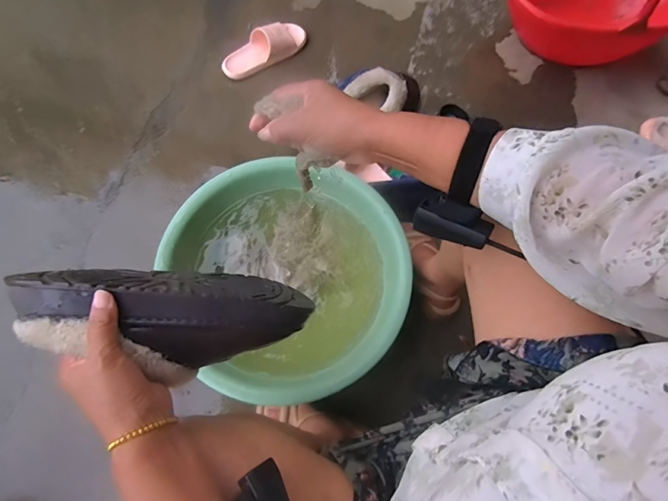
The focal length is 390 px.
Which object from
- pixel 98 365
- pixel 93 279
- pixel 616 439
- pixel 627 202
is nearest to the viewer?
pixel 616 439

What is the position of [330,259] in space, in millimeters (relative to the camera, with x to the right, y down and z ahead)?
(-8, 18, 793)

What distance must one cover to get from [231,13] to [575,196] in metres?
1.16

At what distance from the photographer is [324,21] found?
111.6 centimetres

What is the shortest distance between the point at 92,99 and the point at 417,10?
3.109ft

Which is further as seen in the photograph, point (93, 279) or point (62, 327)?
point (93, 279)

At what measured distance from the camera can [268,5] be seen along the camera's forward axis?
3.674 feet

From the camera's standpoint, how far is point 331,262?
791mm

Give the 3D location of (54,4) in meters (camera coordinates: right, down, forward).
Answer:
(-0.839, -0.737, 1.168)

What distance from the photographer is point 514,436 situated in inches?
9.36

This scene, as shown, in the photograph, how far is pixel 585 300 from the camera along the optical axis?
321 mm

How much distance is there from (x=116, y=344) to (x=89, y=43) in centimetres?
115.2

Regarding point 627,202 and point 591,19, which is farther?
point 591,19

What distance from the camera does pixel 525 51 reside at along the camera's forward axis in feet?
3.56

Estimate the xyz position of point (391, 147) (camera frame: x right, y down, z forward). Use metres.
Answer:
(0.051, -0.092, 0.347)

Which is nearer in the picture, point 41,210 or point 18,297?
point 18,297

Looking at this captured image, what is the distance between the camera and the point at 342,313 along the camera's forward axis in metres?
0.76

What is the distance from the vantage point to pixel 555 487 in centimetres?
20.1

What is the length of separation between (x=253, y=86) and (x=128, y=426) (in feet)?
3.05

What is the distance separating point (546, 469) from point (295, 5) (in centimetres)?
124.3

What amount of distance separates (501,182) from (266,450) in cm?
32.9

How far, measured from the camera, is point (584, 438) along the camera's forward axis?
0.692ft

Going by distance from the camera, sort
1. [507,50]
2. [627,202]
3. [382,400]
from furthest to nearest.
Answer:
[507,50] → [382,400] → [627,202]
